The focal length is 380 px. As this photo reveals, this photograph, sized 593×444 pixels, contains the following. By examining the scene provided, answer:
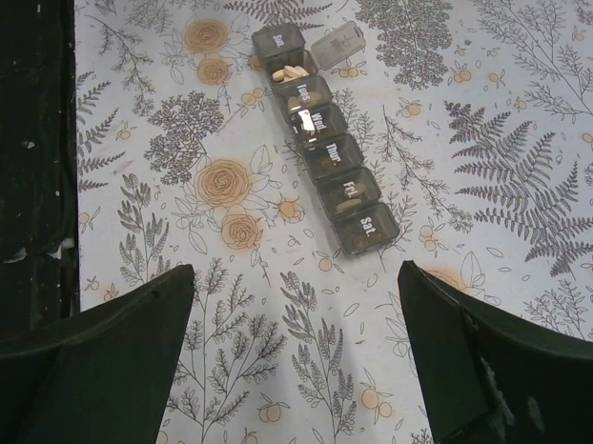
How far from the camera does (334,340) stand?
0.24 meters

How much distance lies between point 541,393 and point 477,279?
0.21 meters

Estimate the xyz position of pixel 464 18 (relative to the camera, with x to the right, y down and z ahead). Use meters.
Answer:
(0.154, -0.186, 0.340)

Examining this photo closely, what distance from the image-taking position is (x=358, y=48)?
0.929 feet

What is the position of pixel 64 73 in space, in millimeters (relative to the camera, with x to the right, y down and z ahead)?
(-199, -127, 320)

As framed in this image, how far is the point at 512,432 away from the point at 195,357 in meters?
0.20

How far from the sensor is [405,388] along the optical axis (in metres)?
0.23

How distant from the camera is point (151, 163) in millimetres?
287

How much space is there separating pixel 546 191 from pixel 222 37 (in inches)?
11.61

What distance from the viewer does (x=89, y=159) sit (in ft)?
0.95

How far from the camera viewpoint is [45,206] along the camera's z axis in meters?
0.28

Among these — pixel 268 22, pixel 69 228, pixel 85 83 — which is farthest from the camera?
pixel 268 22

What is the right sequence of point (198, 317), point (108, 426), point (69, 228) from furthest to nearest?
point (69, 228) > point (198, 317) > point (108, 426)

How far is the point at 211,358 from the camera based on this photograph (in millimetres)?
238

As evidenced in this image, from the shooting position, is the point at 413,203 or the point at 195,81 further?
the point at 195,81

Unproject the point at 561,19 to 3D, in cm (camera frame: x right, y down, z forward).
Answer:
(24.2, -18.5, 33.9)

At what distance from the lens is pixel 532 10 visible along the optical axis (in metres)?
0.34

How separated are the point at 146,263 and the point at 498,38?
1.151 feet

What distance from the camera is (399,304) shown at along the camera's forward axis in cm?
24.9

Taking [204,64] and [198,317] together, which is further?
[204,64]

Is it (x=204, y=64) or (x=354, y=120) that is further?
(x=204, y=64)

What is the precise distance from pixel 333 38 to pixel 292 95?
5.8 centimetres

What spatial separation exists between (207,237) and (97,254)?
3.04 inches
